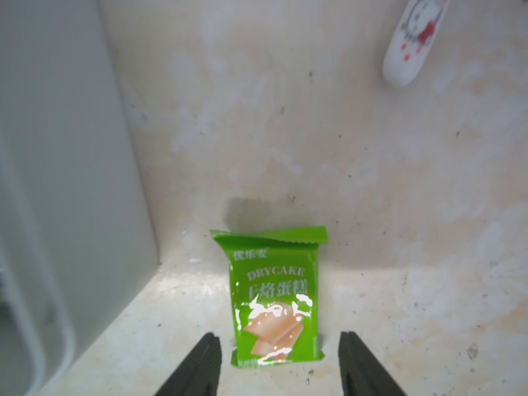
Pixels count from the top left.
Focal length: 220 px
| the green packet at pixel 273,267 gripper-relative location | 0.4 cm left / 1.8 cm up / 1.7 cm forward |
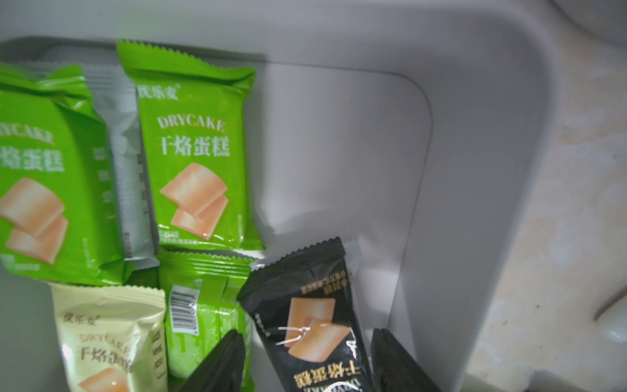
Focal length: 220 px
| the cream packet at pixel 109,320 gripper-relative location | 8.9 cm left / 0.2 cm up / 0.2 cm forward |
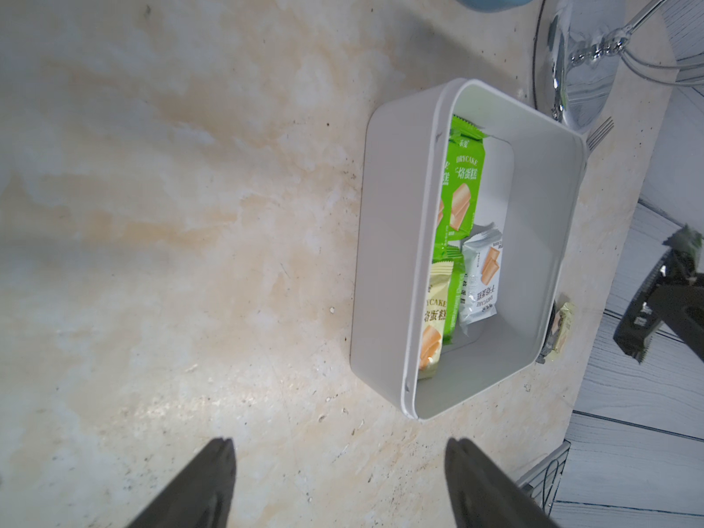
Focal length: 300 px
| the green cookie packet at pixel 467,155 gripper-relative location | 9.6 cm right / 6.5 cm up / 15.4 cm forward |
